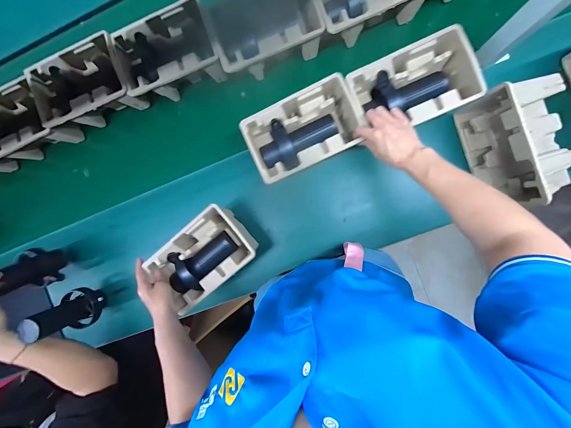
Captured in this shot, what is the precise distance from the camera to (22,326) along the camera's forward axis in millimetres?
505

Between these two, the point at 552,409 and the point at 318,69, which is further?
the point at 318,69

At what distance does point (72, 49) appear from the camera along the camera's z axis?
0.57 m

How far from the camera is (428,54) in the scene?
49.5cm

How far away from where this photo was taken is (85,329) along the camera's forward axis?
0.67 metres

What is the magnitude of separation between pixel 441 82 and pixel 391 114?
0.14 meters

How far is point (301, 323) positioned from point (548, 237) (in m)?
0.28

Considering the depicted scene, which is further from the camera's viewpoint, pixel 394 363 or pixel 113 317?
pixel 113 317

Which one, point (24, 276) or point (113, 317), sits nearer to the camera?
point (24, 276)

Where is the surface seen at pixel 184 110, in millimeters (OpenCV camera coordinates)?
(-278, -286, 682)

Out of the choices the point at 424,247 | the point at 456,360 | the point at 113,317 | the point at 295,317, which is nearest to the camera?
the point at 456,360

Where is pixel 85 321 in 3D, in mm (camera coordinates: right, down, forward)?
(-504, 271, 625)

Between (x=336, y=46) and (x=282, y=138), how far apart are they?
29.2 cm

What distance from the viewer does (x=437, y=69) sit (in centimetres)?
50.0

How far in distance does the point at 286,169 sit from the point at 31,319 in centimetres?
61.4

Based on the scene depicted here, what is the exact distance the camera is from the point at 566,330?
0.589ft

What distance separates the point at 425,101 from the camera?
1.564ft

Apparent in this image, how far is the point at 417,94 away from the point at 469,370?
482 millimetres

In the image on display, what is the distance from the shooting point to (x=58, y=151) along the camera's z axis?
2.396 feet

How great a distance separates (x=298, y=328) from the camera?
242 mm

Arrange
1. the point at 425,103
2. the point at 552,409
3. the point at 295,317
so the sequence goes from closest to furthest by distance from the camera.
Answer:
the point at 552,409, the point at 295,317, the point at 425,103

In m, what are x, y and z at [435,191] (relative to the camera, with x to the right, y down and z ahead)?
(0.232, -0.034, 0.383)

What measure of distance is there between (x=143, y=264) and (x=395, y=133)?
582 millimetres
